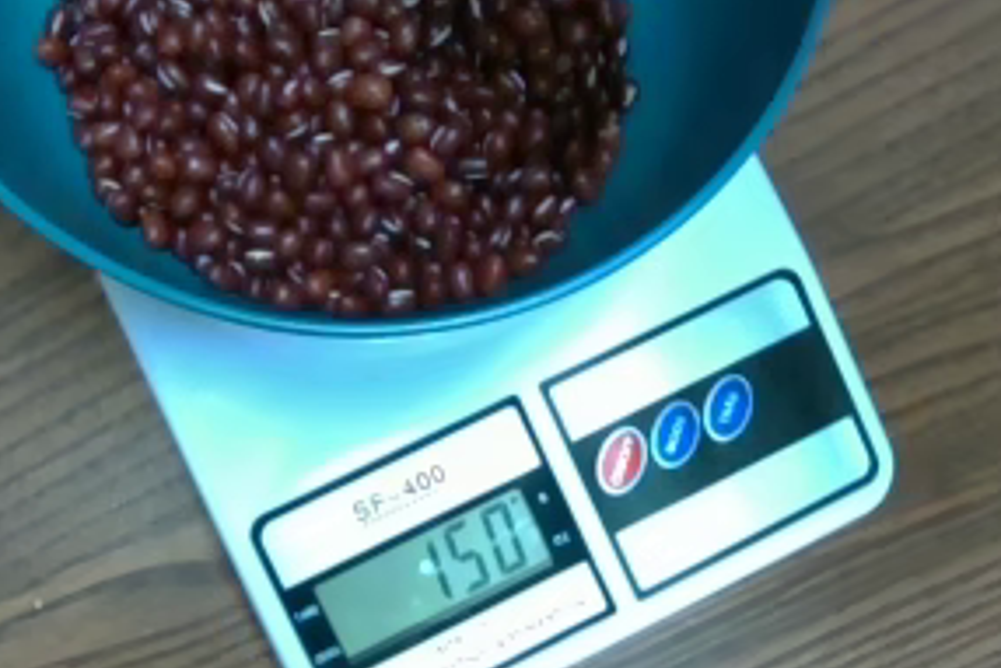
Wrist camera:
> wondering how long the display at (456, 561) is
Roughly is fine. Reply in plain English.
Lengthwise, the display at (456, 561) comes in at around 2 in.
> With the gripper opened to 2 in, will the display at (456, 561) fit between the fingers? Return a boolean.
True
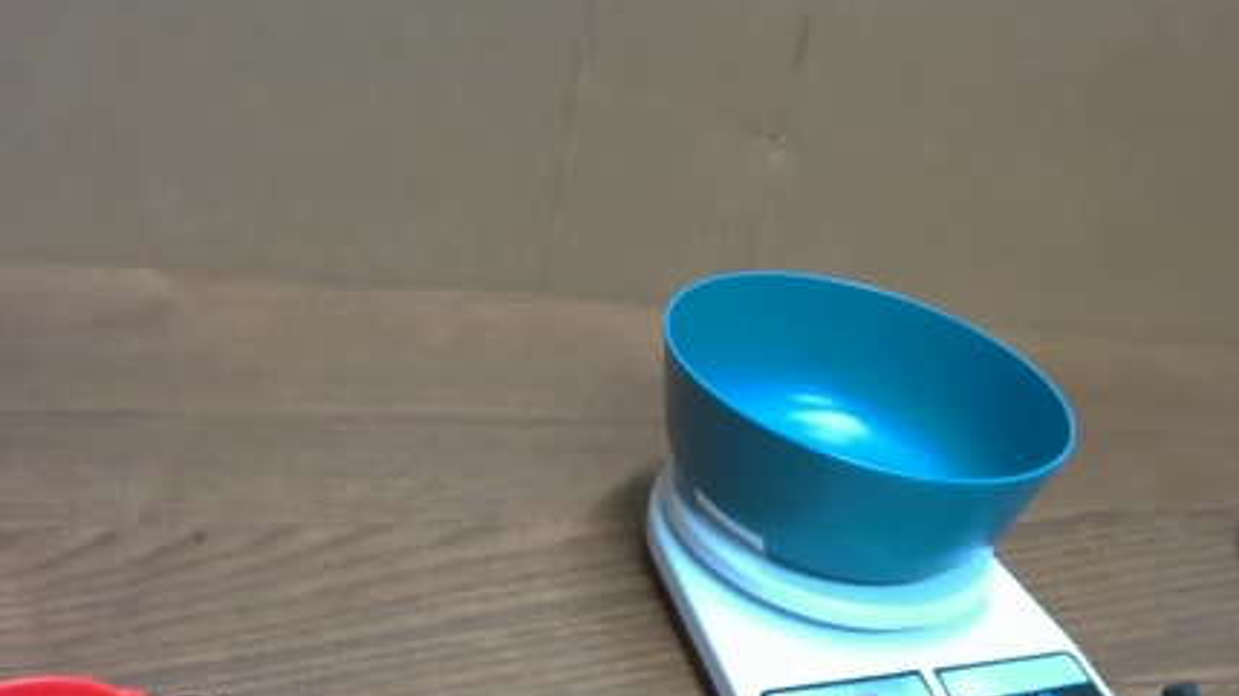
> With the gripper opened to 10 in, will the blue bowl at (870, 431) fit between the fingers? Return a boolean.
True
